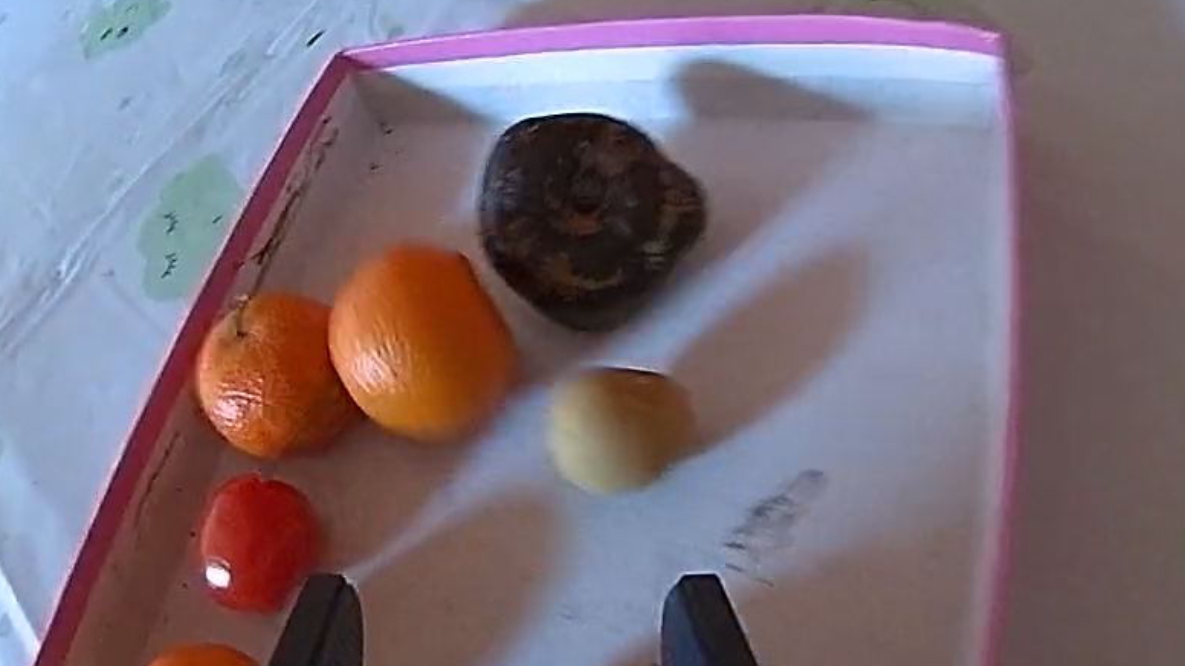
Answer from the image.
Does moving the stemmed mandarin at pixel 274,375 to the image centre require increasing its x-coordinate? yes
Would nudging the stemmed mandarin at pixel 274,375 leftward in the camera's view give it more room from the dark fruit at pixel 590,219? yes
